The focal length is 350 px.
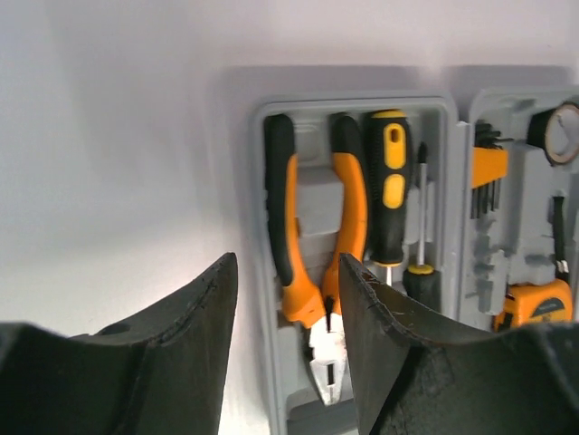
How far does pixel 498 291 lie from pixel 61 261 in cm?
26.5

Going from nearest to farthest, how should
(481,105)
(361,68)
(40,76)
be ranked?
(40,76) → (361,68) → (481,105)

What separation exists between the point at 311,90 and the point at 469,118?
104 millimetres

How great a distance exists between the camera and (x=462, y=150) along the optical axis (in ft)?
0.664

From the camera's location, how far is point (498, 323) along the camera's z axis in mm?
262

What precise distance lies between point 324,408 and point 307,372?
34 millimetres

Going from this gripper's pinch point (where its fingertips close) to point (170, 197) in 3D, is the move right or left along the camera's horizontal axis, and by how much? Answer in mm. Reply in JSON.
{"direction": "left", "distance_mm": 57}

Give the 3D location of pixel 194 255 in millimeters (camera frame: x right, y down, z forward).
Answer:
(-51, 19, 181)

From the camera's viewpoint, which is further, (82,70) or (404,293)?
(404,293)

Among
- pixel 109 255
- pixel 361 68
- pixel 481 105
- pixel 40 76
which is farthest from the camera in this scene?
pixel 481 105

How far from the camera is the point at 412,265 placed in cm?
21.1

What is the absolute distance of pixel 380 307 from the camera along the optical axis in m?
0.088

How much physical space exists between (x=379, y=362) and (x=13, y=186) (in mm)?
162

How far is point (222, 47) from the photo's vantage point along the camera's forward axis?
6.54 inches

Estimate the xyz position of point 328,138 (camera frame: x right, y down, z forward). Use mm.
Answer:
(19, -42, 186)

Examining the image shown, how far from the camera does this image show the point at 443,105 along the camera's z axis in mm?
191

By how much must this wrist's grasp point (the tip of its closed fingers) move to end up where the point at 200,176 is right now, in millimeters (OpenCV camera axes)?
(-43, -39, 25)

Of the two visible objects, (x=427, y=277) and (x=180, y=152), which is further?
(x=427, y=277)

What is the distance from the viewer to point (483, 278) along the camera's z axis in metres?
0.238

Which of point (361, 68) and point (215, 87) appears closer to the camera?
point (215, 87)

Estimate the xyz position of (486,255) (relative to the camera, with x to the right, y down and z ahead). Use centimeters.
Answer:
(13.1, 2.5, 23.5)

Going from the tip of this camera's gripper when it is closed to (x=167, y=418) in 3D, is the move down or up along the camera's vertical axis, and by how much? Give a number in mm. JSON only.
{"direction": "down", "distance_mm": 22}

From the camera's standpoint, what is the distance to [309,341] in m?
0.191

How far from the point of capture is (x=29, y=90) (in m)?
0.143

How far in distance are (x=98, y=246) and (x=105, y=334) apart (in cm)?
11.1

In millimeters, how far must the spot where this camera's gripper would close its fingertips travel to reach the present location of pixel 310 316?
49
